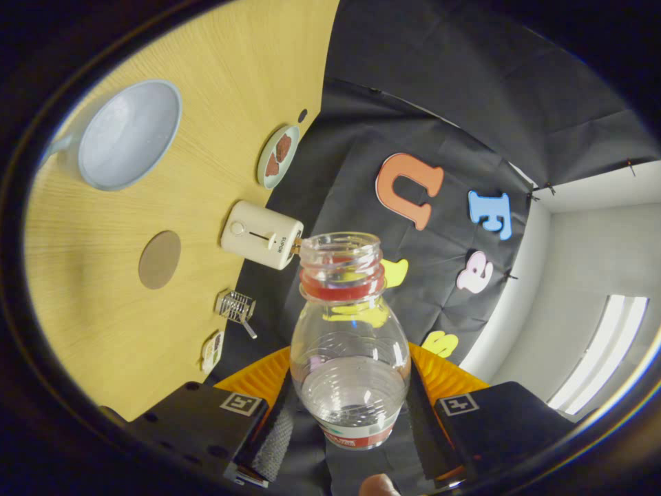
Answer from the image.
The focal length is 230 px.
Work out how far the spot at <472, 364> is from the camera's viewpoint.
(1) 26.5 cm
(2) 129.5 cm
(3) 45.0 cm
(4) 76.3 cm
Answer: (2) 129.5 cm
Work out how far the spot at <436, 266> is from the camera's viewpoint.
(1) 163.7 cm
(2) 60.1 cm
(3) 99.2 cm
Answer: (3) 99.2 cm
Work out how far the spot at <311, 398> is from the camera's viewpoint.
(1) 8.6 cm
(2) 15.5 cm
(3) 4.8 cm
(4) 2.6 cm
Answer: (1) 8.6 cm
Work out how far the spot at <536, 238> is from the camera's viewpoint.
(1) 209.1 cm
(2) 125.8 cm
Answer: (2) 125.8 cm
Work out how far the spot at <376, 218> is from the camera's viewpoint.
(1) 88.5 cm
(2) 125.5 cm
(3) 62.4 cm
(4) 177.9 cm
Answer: (1) 88.5 cm
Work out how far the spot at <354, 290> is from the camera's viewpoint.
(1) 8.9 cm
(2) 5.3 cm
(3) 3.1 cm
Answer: (1) 8.9 cm
